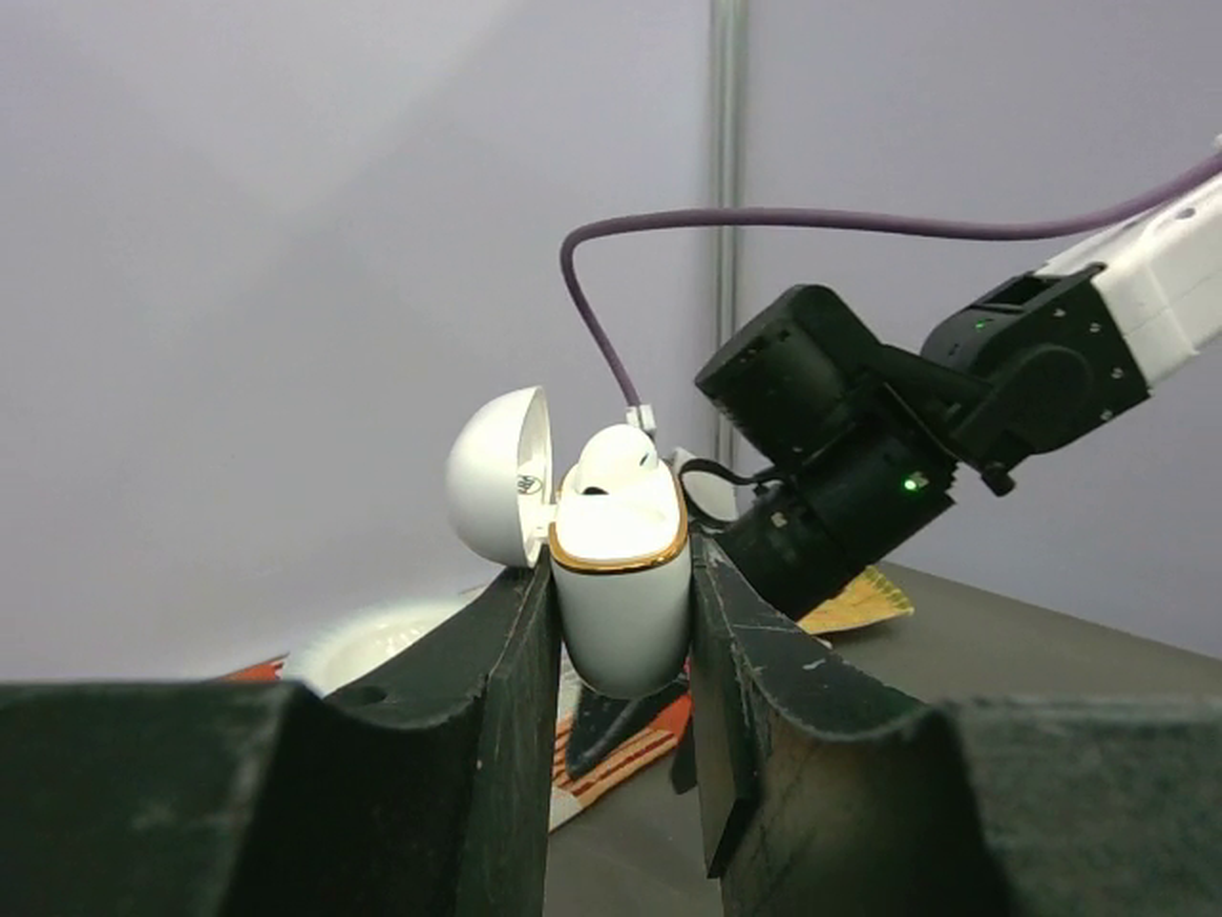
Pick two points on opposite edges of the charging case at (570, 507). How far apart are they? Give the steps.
Real size ≈ 5.5 cm
Edges: (484, 408), (688, 643)
Size in pixels = √((688 - 484)² + (643 - 408)²) = 311 px
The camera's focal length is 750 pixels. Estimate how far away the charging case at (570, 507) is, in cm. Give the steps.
Depth = focal length · real size / size in pixels = 750 · 5.5 / 311 = 13.3 cm
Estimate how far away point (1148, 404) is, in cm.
69.9
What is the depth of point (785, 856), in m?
0.062
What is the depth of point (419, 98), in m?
0.712
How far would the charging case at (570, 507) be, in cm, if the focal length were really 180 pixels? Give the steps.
Depth = focal length · real size / size in pixels = 180 · 5.5 / 311 = 3.2 cm
